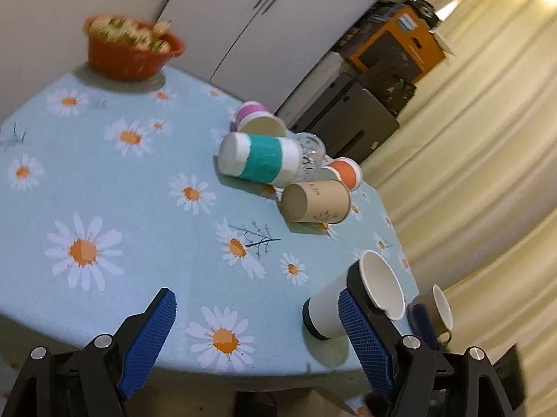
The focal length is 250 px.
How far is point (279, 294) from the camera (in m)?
0.255
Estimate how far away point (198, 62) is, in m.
1.294
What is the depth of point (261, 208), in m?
0.321
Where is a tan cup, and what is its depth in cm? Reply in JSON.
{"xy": [324, 200], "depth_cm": 32.4}
